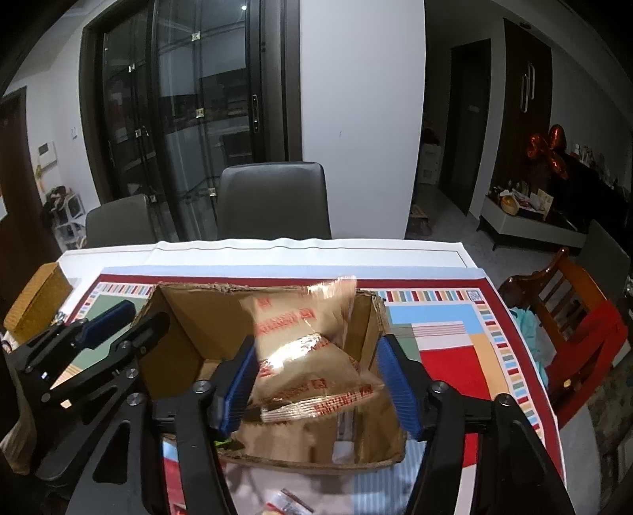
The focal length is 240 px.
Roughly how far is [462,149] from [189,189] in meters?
2.859

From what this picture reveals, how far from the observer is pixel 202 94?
0.958 m

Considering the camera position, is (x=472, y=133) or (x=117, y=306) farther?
(x=472, y=133)

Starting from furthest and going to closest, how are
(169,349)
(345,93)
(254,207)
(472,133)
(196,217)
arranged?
(472,133) > (196,217) > (345,93) > (254,207) > (169,349)

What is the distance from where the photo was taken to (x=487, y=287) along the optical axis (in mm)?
426

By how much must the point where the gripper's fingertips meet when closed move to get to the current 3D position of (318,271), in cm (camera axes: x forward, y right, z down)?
(34.5, -0.5, -4.0)

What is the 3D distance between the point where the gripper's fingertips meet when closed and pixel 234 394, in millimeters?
66

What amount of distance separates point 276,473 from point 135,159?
188.5 centimetres

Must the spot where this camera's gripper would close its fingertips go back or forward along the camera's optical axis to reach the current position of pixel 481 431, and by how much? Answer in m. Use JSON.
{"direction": "back", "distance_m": 0.072}

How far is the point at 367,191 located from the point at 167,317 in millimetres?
1222

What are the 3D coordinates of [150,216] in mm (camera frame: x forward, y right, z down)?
(642, -551, -182)

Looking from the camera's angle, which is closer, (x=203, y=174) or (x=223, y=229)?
(x=223, y=229)

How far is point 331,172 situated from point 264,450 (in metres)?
1.184

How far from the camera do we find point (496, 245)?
1801 millimetres

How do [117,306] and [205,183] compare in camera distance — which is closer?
[117,306]

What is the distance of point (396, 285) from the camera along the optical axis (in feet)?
1.443

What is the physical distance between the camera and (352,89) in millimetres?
882

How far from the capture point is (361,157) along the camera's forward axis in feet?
3.619

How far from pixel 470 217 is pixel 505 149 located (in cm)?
88.9

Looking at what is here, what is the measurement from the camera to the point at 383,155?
108.7 cm

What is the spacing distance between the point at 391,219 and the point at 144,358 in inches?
52.36

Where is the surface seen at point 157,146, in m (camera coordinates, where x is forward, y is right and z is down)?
(1.107, -1.003, -0.775)

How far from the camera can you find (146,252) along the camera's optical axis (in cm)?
54.5

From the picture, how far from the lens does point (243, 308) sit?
0.231m

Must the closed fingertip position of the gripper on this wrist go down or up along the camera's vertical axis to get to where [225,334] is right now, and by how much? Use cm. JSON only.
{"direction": "down", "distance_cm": 3.5}

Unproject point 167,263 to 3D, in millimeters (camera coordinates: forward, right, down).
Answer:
(502, -365, -22)

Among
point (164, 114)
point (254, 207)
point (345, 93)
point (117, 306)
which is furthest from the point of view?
point (164, 114)
